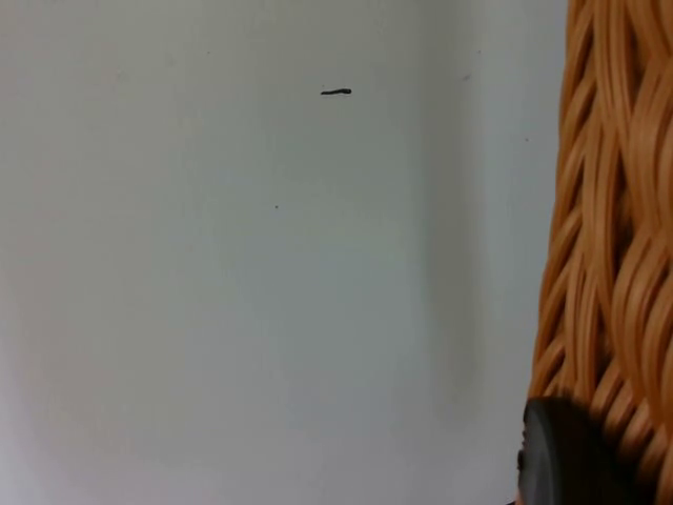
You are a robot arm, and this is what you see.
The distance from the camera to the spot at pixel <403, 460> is 33cm.
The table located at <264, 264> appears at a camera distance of 29cm.
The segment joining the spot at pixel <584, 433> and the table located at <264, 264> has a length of 19cm.
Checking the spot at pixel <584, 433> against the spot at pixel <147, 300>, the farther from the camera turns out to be the spot at pixel <147, 300>.
